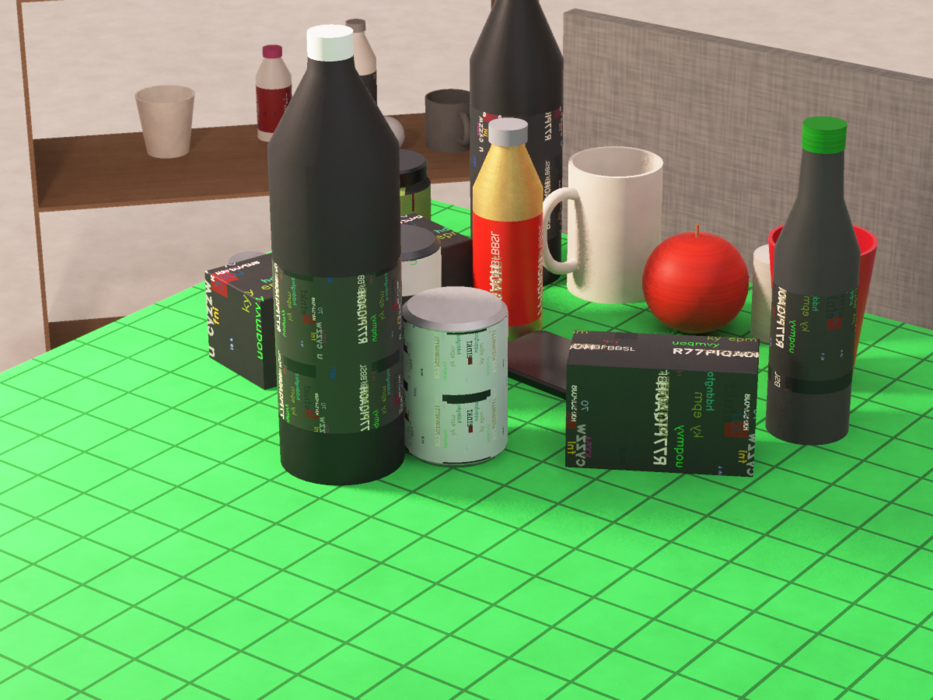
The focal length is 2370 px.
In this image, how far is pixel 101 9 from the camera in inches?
214.37

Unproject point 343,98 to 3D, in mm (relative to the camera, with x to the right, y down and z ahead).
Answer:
(-80, -164, 1542)

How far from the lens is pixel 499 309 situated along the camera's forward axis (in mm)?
1634

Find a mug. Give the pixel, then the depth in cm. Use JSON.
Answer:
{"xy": [608, 222], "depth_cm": 189.5}

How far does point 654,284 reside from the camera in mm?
1839

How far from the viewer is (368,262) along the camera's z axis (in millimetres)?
1572

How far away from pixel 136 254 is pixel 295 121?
254.6 cm

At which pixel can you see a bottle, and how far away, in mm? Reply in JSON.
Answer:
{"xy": [509, 227], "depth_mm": 1811}

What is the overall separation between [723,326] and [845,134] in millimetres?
280

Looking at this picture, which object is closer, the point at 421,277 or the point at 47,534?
the point at 47,534

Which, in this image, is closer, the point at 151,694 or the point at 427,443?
the point at 151,694

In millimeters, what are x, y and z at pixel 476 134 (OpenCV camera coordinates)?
(9, -174, 1915)

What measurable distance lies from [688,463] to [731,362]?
0.078 meters

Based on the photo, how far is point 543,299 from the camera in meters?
1.932

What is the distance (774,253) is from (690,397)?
0.173 metres

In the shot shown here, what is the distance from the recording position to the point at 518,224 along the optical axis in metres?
1.812

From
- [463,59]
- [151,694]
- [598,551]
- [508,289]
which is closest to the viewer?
[151,694]

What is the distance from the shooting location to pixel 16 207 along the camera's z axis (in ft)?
14.004

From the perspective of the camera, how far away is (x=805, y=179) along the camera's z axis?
5.336 ft
